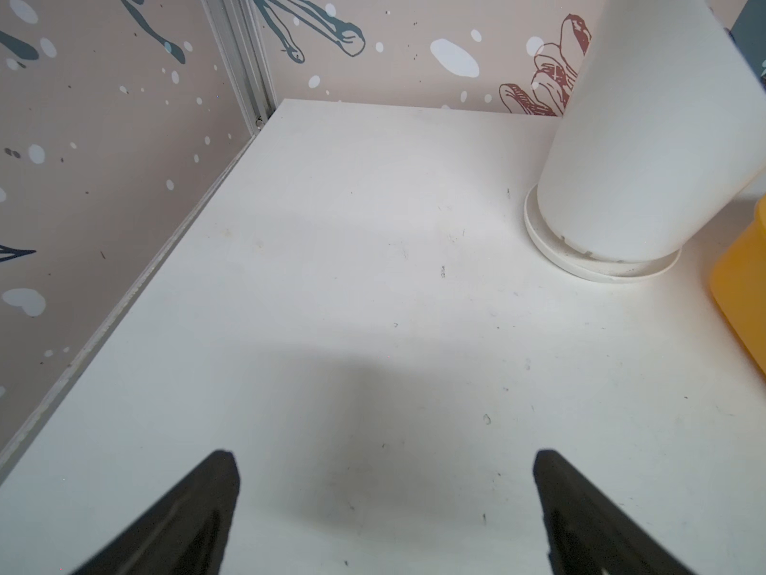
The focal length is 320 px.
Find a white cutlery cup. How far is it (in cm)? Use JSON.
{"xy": [672, 128], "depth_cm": 15.8}
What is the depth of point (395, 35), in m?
0.376
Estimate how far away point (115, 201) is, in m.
0.296
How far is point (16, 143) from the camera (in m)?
0.227
